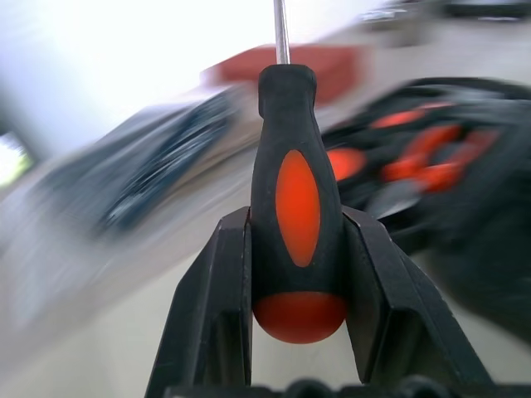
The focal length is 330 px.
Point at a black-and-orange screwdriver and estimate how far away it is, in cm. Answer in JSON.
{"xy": [299, 306], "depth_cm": 7.0}
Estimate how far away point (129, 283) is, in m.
0.26
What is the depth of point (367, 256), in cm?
6.7
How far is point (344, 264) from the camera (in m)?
0.07
